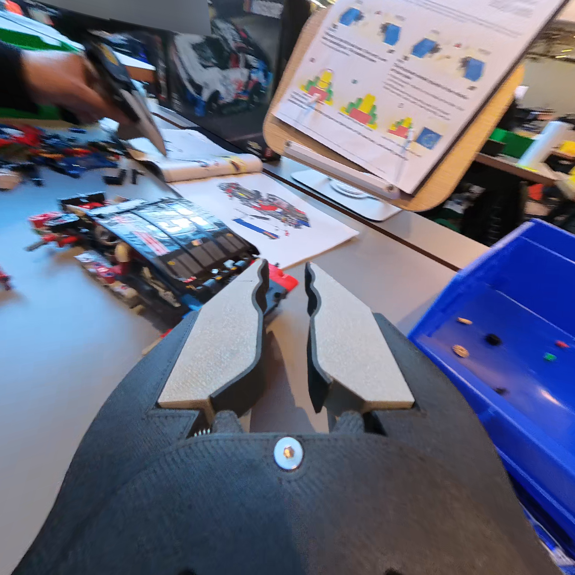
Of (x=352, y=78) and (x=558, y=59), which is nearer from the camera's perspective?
(x=352, y=78)

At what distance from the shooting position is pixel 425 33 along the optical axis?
13.88 inches

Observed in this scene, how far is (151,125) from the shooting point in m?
0.403

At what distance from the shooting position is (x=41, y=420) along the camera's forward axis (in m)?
0.140

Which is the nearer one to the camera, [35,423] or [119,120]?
[35,423]

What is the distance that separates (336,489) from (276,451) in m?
0.013

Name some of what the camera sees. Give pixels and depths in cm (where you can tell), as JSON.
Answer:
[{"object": "blue bin", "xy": [513, 342], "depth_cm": 28.0}, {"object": "booklet", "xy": [202, 155]}, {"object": "car", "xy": [284, 280], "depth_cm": 20.4}, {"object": "printed sheet", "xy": [404, 78], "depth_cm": 36.3}]

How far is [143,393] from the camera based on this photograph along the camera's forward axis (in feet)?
0.213

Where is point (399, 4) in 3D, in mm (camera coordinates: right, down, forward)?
(168, -425, 363)

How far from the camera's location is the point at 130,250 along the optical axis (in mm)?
176

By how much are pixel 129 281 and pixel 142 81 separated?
0.892 metres

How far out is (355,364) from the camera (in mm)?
74

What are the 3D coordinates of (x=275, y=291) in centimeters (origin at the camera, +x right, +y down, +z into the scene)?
(-0.9, 0.3, 19.0)

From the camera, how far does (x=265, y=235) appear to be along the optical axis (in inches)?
12.98

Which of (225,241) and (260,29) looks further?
(260,29)

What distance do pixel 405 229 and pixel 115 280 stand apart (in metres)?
0.460

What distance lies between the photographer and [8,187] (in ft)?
0.932

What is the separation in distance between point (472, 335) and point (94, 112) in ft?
2.005
